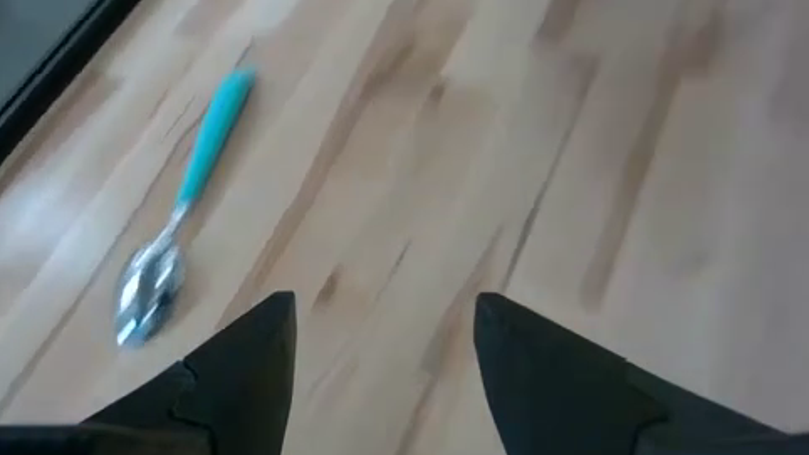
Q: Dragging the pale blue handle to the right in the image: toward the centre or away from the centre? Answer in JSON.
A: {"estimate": "toward the centre"}
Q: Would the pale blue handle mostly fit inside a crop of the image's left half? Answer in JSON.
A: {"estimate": "yes"}
